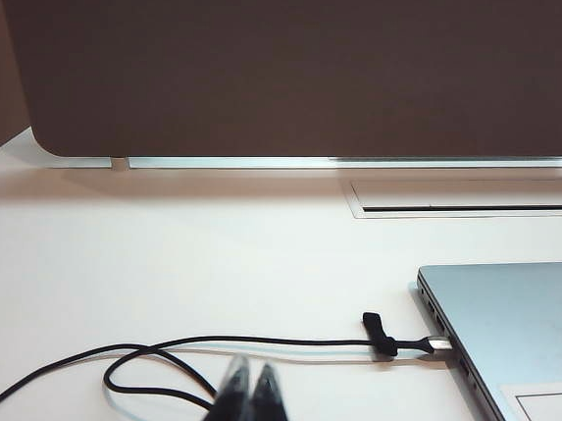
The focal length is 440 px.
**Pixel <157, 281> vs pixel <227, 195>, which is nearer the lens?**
Pixel <157, 281>.

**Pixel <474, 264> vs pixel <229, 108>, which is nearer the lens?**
Pixel <474, 264>.

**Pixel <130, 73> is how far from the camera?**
55.1 cm.

